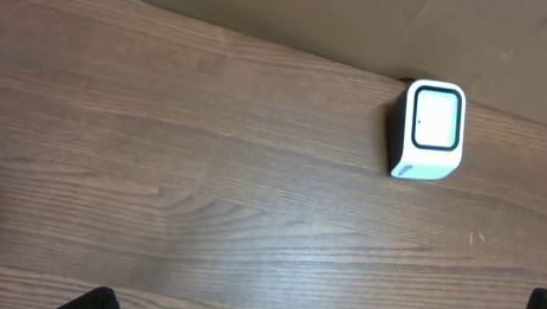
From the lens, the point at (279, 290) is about 472 mm away.
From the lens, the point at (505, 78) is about 554 mm away.
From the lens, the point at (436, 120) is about 501 mm away.
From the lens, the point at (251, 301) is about 463 mm away.
